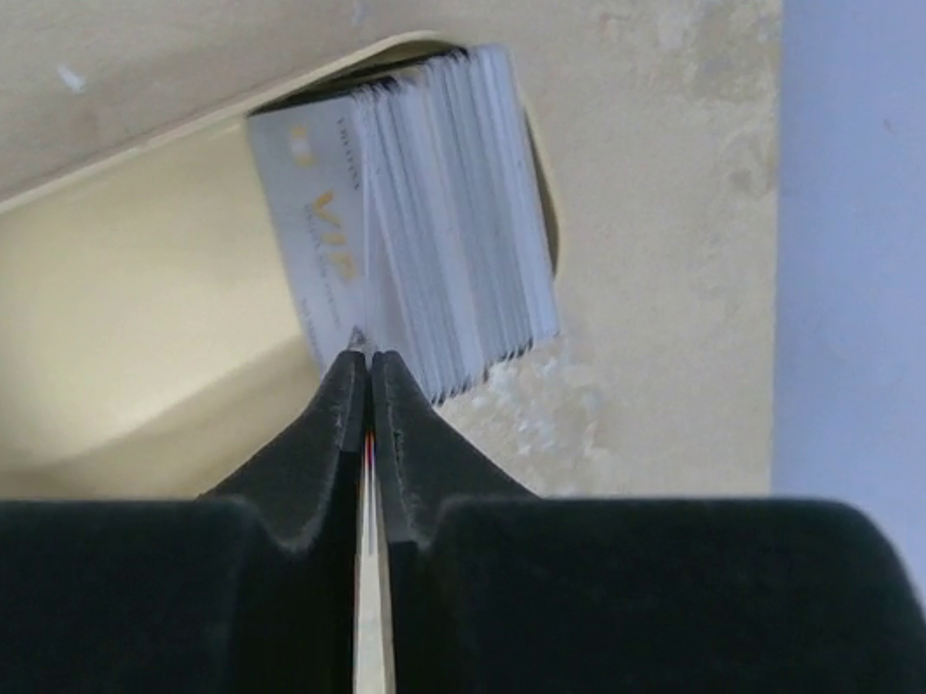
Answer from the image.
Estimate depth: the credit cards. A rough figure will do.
It's about 20 cm away.

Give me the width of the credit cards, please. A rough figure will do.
It measures about 8 cm.

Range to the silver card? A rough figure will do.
I'd say 21 cm.

